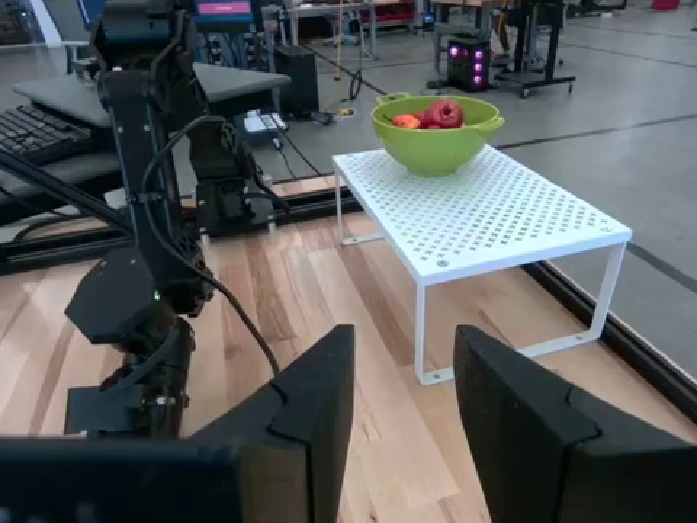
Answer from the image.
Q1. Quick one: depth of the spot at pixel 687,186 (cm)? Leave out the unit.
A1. 291.7

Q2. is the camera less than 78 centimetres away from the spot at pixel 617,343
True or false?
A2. True.

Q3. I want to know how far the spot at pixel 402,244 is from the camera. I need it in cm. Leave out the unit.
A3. 44.3

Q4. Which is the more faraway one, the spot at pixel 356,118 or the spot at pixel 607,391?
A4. spot at pixel 356,118

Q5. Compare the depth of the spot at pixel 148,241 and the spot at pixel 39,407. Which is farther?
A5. spot at pixel 39,407

